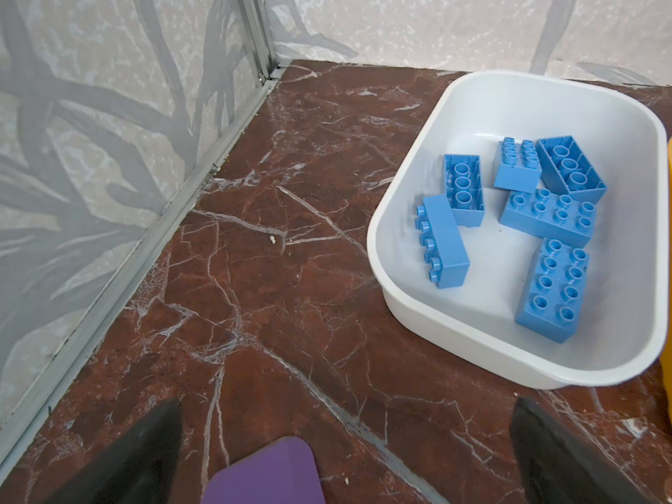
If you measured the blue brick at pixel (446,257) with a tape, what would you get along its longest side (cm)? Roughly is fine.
7 cm
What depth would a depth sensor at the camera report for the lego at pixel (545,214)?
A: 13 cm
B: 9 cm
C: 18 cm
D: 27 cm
D
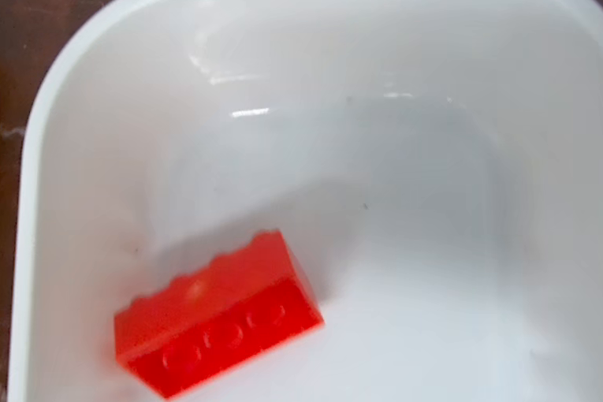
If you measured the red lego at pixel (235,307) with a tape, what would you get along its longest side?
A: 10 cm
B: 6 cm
B
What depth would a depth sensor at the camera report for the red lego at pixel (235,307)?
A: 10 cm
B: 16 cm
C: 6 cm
B
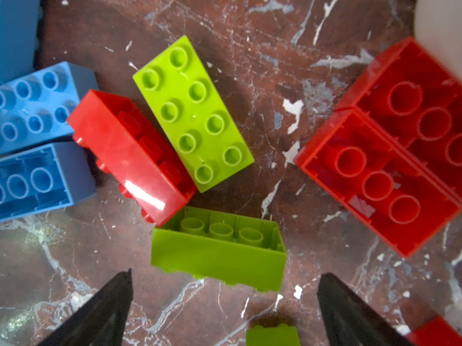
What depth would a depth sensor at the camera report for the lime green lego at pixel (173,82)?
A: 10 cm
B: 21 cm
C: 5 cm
A
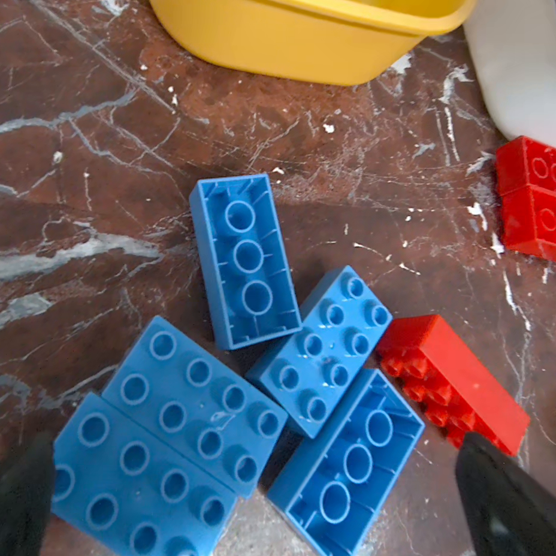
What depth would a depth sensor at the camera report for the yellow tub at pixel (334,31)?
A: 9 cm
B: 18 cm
B
